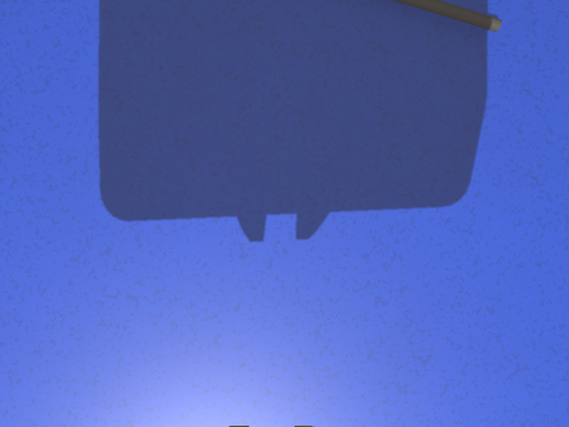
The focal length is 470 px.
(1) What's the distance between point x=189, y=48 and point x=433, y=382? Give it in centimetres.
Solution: My estimate is 16.6 centimetres.
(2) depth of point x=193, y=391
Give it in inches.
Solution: Looks like 7.2 inches.
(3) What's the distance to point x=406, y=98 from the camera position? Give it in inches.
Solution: The camera is 7.7 inches from point x=406, y=98.
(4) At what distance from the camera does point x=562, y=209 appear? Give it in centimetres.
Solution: Depth: 20.0 centimetres.
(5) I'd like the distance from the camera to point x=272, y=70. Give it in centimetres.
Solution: 19.2 centimetres or so.
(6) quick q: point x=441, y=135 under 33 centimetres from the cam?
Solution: yes
